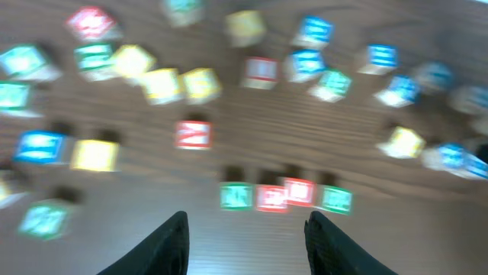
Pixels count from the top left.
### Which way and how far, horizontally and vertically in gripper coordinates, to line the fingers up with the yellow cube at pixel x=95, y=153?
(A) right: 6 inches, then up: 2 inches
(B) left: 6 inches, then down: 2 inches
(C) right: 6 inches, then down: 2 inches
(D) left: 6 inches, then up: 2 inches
(B)

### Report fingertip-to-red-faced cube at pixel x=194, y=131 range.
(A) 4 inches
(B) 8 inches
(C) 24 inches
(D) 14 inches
(B)

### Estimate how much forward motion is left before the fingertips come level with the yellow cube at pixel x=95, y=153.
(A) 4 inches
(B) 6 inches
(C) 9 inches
(B)

